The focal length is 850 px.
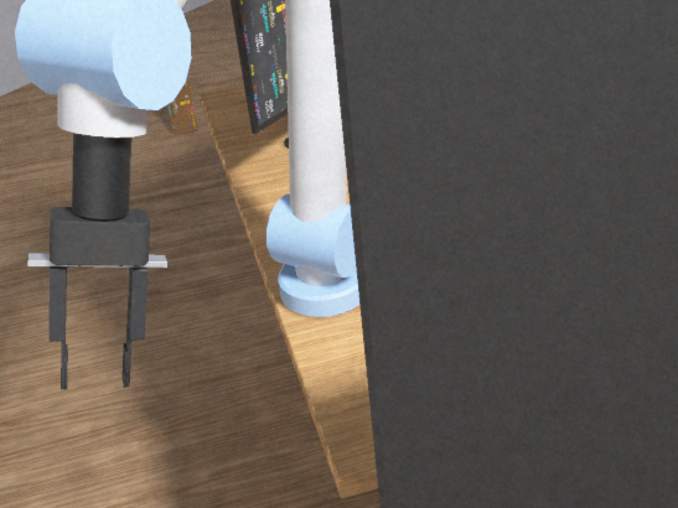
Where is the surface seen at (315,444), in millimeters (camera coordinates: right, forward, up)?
(-52, 1893, -421)

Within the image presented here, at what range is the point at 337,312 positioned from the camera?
114.1cm

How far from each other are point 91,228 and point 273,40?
705 mm

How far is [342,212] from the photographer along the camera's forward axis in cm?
109.6

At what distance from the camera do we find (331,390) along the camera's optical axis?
1.024m

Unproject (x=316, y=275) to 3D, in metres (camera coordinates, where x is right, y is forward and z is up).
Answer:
(-0.029, 1.138, -0.029)

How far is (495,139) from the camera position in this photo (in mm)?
445

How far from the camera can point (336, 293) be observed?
1.131 m

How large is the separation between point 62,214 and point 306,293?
0.437m

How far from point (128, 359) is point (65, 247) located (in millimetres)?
129

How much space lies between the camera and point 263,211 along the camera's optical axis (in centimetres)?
140.2

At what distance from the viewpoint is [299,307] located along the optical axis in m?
1.146

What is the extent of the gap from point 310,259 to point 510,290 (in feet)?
2.048

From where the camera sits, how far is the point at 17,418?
206.3 cm

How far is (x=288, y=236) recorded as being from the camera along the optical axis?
111.2 cm

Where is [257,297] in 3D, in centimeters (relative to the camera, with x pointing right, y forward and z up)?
(-22.6, 238.2, -12.2)
